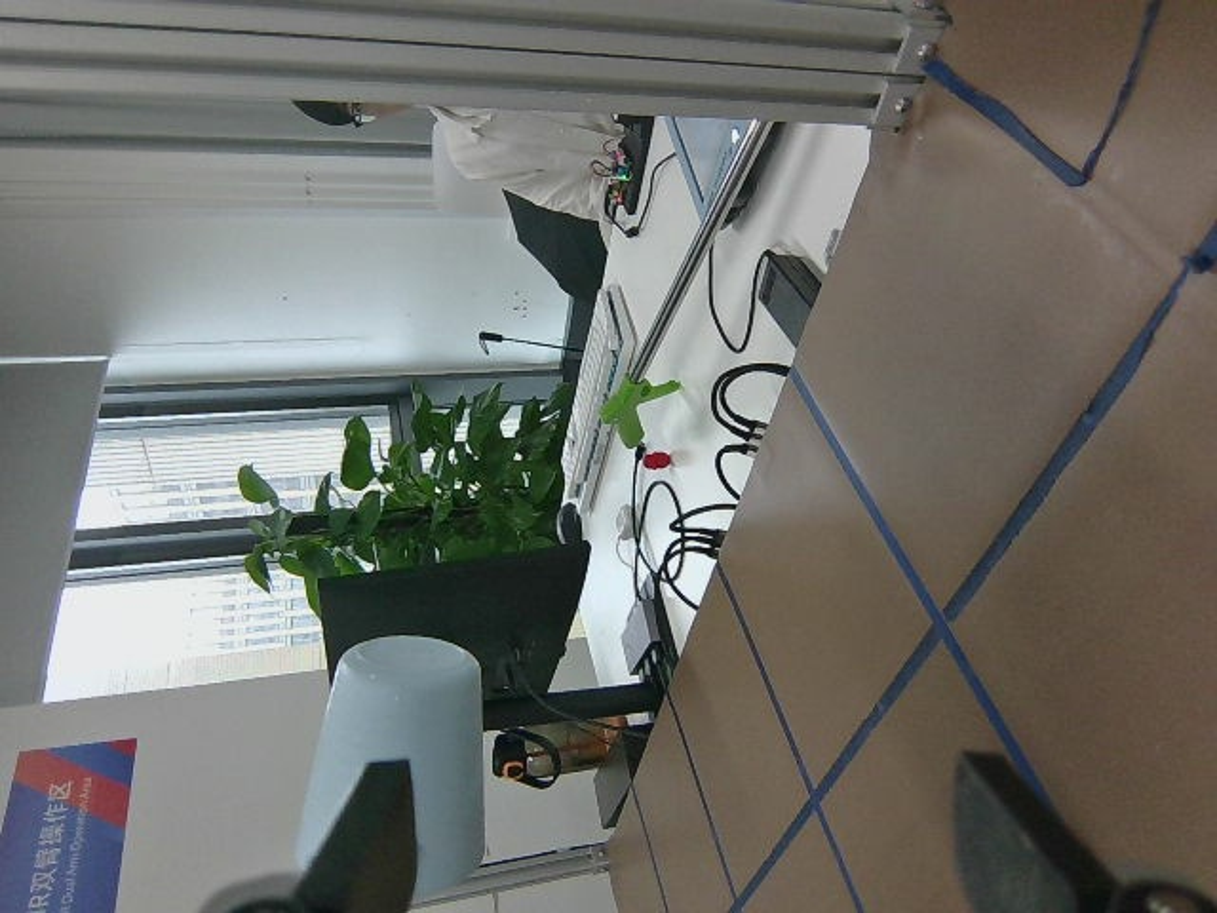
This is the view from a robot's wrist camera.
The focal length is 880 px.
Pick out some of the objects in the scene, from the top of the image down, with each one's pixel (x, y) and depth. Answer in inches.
1. black power adapter: [790, 286], 30.5 in
2. white keyboard: [611, 345], 50.9 in
3. green plastic object: [620, 409], 42.0 in
4. black monitor: [516, 613], 44.2 in
5. blue red sign: [65, 816], 88.6 in

